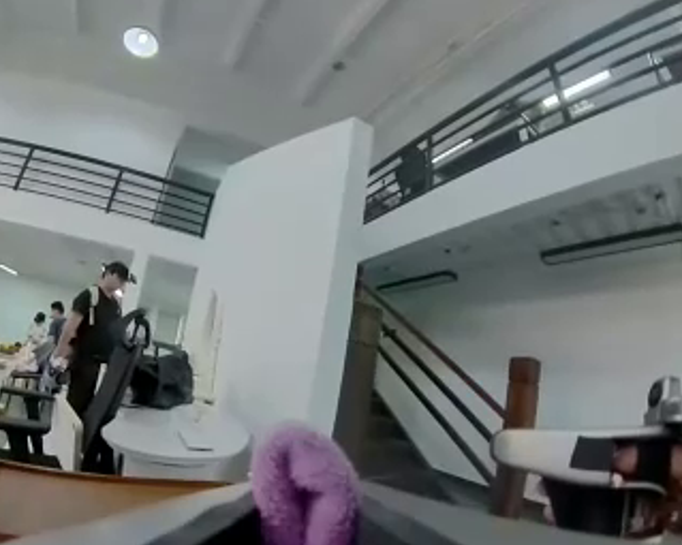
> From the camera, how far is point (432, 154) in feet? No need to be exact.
I'd estimate 10 feet.
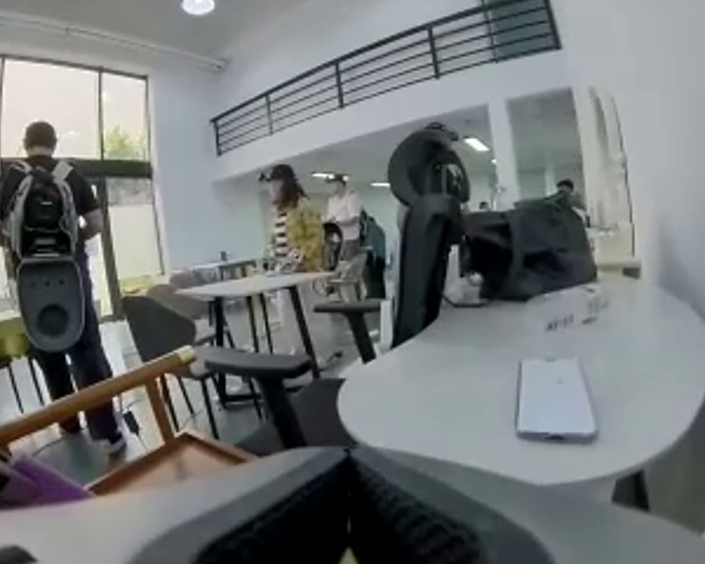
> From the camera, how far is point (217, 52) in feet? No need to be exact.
I'd estimate 18 feet.
